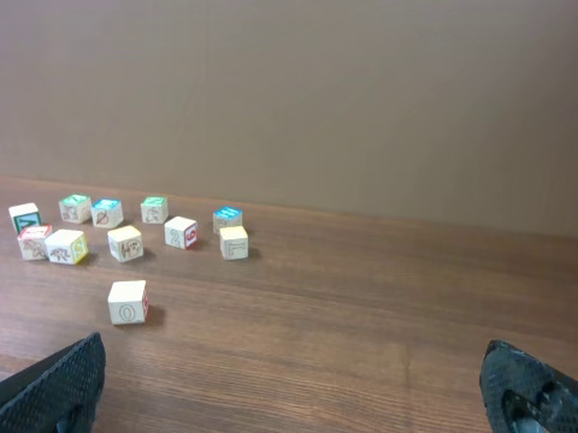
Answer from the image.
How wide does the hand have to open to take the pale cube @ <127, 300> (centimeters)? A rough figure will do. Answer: It measures about 3 cm.
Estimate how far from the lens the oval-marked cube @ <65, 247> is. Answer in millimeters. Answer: Depth: 446 mm.
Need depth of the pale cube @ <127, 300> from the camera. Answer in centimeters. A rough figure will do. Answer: Somewhere near 36 cm.
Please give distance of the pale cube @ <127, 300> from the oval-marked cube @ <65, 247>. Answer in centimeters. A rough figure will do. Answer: Best guess: 15 cm.
